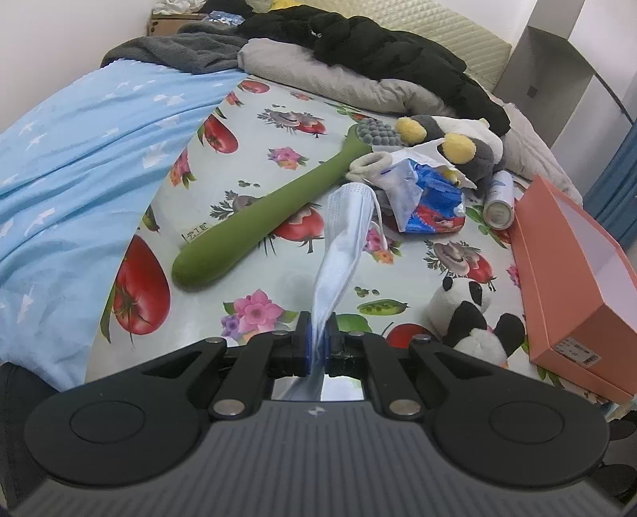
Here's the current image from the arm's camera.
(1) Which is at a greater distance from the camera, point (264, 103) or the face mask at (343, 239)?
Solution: point (264, 103)
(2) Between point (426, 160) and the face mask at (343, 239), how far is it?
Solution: 29.7 cm
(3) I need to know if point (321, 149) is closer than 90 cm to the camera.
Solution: yep
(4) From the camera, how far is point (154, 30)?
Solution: 118.1 cm
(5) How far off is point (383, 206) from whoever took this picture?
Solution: 35.6 cm
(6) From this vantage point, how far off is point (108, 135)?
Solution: 32.4 cm
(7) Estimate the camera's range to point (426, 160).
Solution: 39.7 cm
